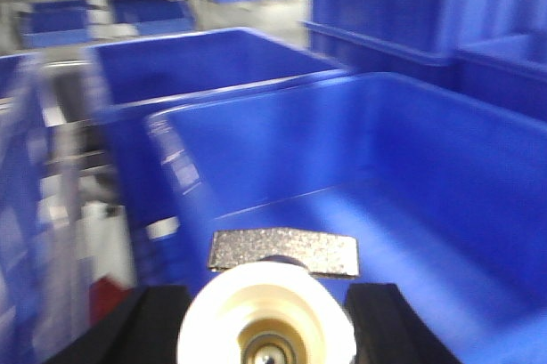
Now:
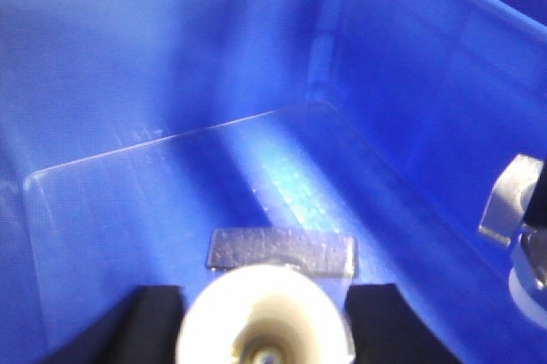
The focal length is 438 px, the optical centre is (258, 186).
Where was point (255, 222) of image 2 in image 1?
hidden
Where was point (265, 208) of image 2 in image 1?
hidden
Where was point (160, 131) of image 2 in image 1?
[264, 199]
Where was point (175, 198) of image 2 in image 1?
hidden
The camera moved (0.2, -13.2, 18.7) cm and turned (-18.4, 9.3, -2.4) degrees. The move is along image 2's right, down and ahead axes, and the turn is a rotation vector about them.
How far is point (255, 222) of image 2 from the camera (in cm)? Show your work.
Match in image 1: hidden, so can't triangulate
Depth ≈ 34.4 cm
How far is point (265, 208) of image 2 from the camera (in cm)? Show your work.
Match in image 1: hidden, so can't triangulate
Depth ≈ 35.5 cm
